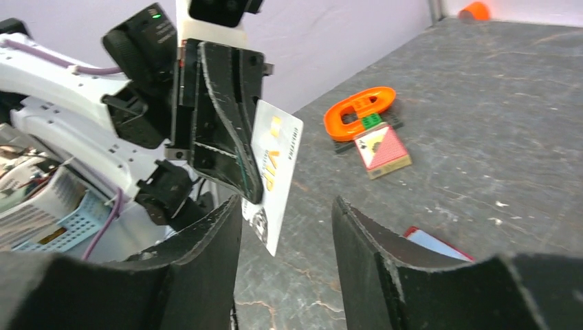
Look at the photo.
Q1. So how far away from us is the spot at (258,34) in this picture?
A1. 28.4 in.

Q2. Out of the spot at (138,69) and the spot at (333,97), which is closer in?
A2. The spot at (138,69).

Q3. What is the Euclidean distance between the spot at (258,34) and the spot at (138,69)?
A3. 19.6 in.

Q4. For my depth test, please say which of the spot at (206,49) and the spot at (315,186) is the farther object.
A4. The spot at (315,186).

Q5. What's the z-distance of the spot at (570,198) from the camera?
A5. 12.2 in.

